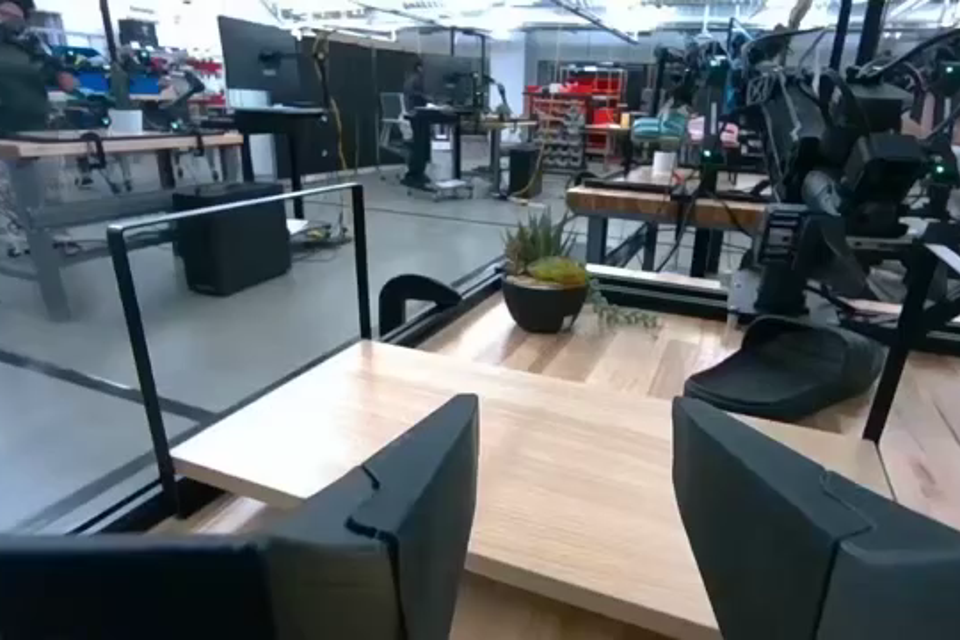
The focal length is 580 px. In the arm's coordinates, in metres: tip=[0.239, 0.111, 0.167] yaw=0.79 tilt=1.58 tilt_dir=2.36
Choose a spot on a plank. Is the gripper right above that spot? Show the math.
Plank: pixel (368, 418)
Going straight down, the gripper lands: below the image
Error right in the image ≈ -0.117 m
Error up in the image ≈ 0.246 m
Image right, in the arm's axes = (cos(yaw), sin(yaw)) = (cos(0.79), sin(0.79)) = (0.704, 0.710)
Image up, in the arm's axes = (-sin(yaw), cos(yaw)) = (-0.710, 0.704)
Move = error right × image right + error up × image up = -0.117 × (0.704, 0.710) + 0.246 × (-0.710, 0.704) = (-0.257, 0.090) m
New position = tip + move = (0.239, 0.111) + (-0.257, 0.090) = (-0.018, 0.201) m
Distance to move = √((-0.257)² + 0.090²) = 0.272 m
Lined up (within 0.02 m)? 0.272 ≥ 0.02, so no
